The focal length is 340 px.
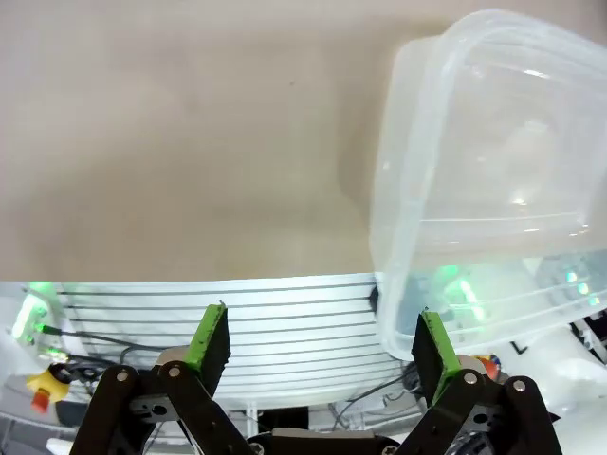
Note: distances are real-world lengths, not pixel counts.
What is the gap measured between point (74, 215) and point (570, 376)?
0.55 meters

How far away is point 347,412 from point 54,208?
709mm

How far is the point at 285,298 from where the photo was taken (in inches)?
19.66

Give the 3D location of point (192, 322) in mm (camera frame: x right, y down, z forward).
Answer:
(-173, 140, 503)

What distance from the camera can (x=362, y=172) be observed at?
241mm

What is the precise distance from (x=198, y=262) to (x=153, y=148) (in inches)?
3.90

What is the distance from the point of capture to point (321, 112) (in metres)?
0.21

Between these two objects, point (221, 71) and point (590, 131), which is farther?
point (590, 131)

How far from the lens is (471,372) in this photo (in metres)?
0.10

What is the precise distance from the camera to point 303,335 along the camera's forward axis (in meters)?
0.55

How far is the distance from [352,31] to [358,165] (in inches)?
3.66

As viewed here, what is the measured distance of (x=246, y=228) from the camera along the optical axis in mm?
255

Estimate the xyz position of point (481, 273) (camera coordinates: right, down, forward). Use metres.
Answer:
(0.181, 0.042, 0.318)

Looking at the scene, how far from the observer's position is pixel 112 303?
0.46 meters

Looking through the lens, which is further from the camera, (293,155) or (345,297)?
(345,297)

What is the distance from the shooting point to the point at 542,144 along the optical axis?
0.24 m

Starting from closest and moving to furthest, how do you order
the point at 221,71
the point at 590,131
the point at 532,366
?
the point at 221,71, the point at 590,131, the point at 532,366

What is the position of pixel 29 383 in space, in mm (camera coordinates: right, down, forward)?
(-541, 298, 475)

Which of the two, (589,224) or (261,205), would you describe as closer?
(261,205)

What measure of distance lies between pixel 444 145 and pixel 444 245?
9.5 cm

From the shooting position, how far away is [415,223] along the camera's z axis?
0.489 ft

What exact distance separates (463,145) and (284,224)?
151mm

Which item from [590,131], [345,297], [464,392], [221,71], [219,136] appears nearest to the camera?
[464,392]
